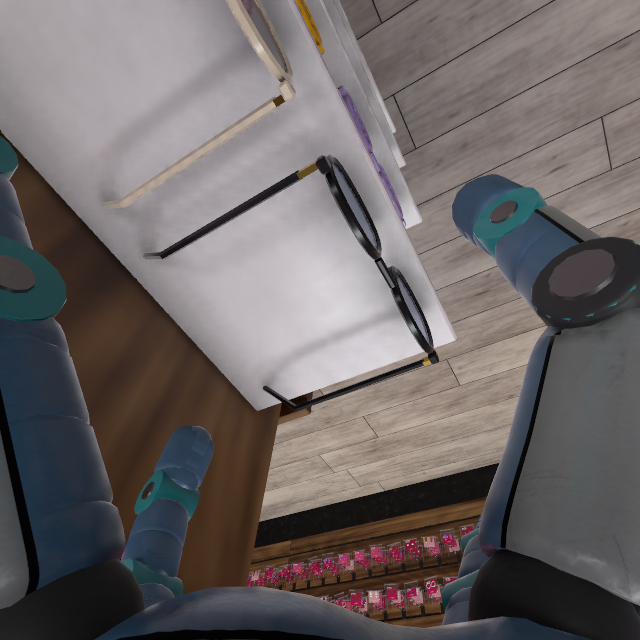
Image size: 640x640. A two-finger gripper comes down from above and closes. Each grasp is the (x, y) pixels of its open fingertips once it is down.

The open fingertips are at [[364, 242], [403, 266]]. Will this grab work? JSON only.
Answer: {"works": false, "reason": "too_narrow"}

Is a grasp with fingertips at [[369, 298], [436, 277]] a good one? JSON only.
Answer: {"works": true}

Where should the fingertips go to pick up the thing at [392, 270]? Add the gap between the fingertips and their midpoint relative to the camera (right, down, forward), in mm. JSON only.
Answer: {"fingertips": [[362, 264], [406, 244]], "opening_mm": 28, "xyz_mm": [37, -37, 246]}

